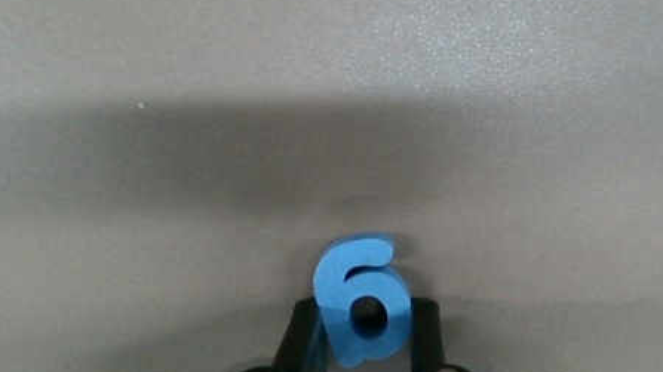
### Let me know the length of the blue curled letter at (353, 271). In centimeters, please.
roughly 3.3 centimeters

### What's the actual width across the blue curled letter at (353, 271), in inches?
roughly 0.9 inches

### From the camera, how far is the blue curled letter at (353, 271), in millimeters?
roughly 152 millimeters

